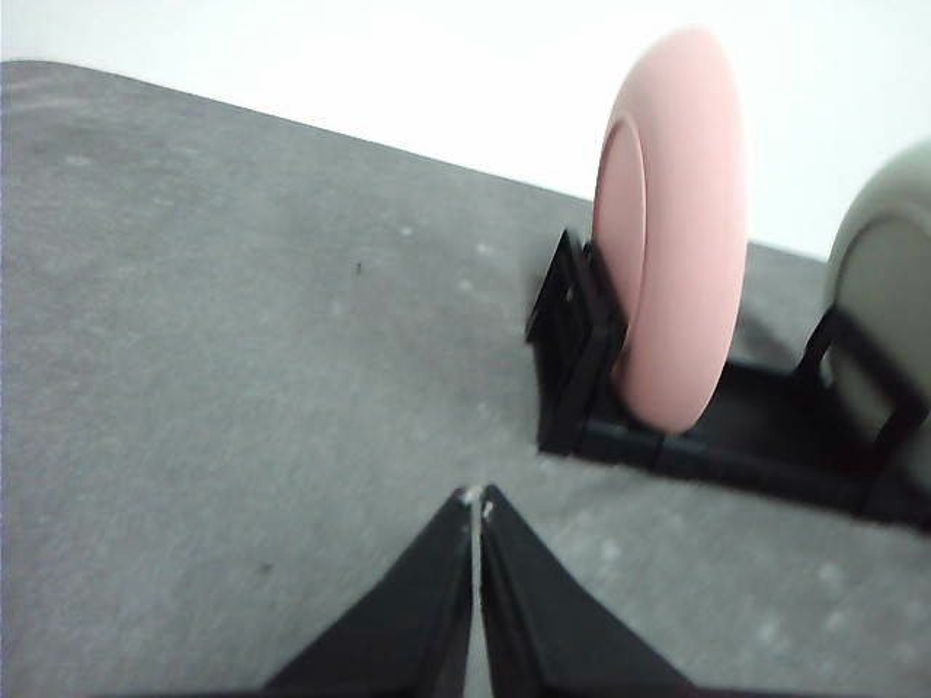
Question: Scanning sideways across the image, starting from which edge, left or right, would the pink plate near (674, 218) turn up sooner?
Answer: right

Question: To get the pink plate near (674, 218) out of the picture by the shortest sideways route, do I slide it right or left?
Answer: right

